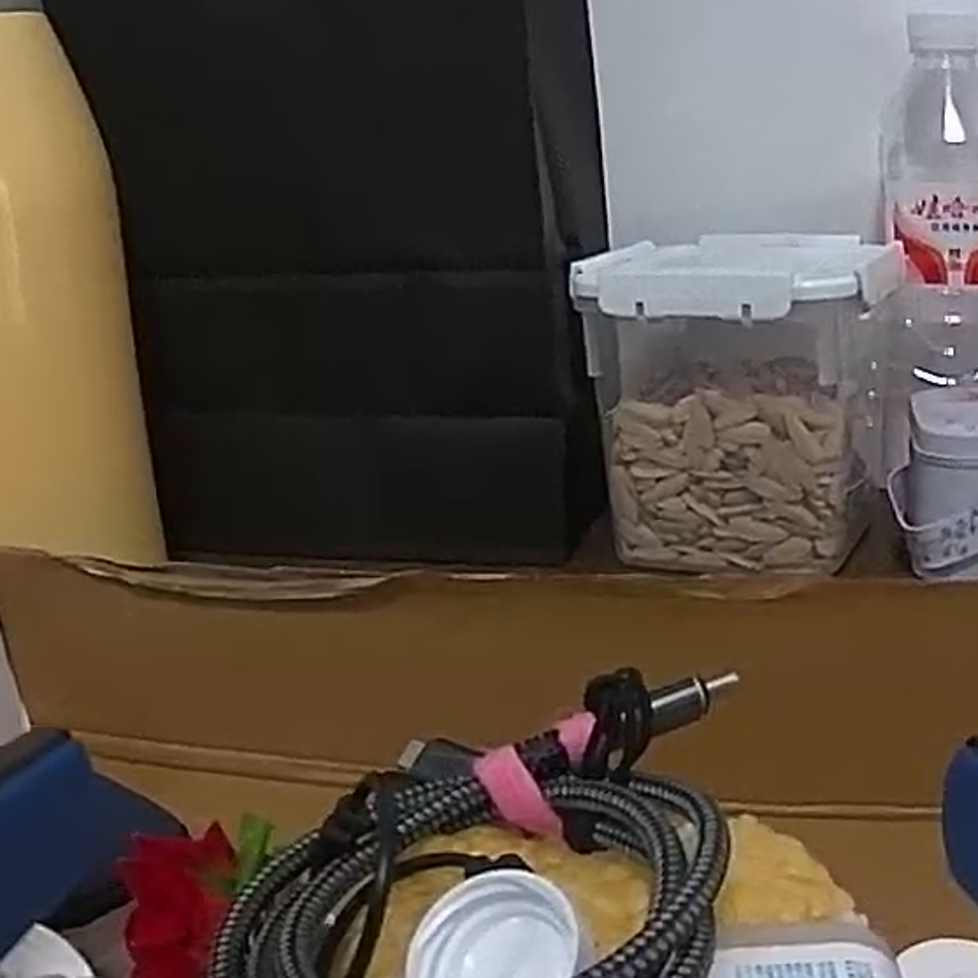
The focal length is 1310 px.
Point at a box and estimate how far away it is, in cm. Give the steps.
Pixel: (731, 350)
Opposite edges: (599, 403), (880, 403)
Span in pixels = 880 − 599 = 281 px
Actual span ≈ 11.3 cm
Depth = focal length × actual span / span in pixels = 1310 × 11.3 / 281 = 52.7 cm
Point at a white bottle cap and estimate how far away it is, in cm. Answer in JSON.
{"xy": [497, 936], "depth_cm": 19.0}
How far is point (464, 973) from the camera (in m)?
0.185
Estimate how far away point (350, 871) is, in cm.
22.5
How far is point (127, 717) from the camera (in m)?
0.395
